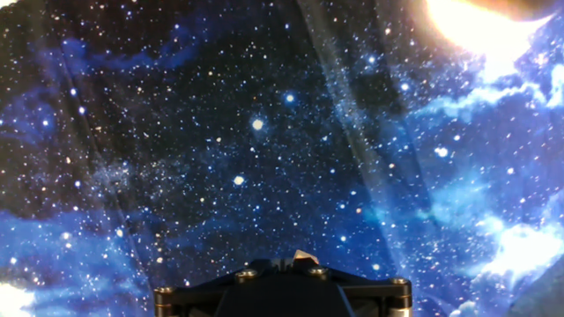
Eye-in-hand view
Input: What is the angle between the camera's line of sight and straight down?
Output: 0 deg.
